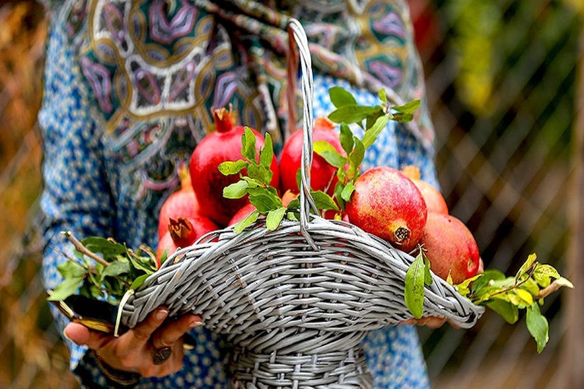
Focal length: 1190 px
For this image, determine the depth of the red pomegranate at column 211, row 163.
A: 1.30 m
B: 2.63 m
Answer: A: 1.30 m
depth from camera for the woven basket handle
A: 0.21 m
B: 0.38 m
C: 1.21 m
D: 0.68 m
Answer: C: 1.21 m
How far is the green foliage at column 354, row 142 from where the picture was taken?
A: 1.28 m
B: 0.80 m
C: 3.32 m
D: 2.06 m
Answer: A: 1.28 m
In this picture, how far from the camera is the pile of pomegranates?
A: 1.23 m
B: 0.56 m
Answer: A: 1.23 m
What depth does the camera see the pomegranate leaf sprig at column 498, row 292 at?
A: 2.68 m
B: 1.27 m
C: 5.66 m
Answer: B: 1.27 m
